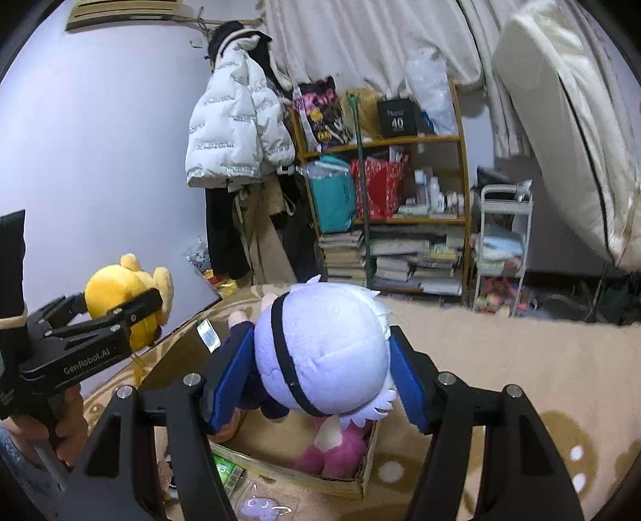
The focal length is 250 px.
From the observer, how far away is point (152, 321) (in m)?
0.153

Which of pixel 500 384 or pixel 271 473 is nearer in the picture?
pixel 271 473

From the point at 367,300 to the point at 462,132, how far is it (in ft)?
2.961

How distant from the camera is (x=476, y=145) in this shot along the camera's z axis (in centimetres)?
87.9

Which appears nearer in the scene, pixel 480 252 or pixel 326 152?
pixel 480 252

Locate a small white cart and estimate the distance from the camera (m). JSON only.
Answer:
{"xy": [505, 249], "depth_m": 0.691}

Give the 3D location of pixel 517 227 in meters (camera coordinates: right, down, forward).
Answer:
(0.843, -0.166, 0.798)

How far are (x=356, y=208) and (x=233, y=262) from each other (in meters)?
0.621

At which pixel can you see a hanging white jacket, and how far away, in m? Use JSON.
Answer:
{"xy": [236, 124], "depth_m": 0.767}

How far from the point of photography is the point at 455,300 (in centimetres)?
98.9

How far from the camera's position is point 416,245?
3.318ft

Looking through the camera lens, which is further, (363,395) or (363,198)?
(363,198)

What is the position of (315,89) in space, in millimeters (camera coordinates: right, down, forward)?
(-18, -722, 827)

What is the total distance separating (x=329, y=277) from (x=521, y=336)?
0.973m

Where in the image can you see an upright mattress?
(569, 132)

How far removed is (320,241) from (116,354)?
3.453ft

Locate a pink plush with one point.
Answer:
[339, 449]

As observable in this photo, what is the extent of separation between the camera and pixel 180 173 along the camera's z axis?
1089mm

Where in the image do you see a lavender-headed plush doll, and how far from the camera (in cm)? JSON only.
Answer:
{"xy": [325, 353], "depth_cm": 9.1}

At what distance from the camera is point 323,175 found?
959 millimetres

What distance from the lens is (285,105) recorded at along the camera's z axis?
3.011ft

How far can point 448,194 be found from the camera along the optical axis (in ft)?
3.059

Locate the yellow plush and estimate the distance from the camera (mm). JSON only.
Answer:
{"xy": [116, 297], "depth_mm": 141}
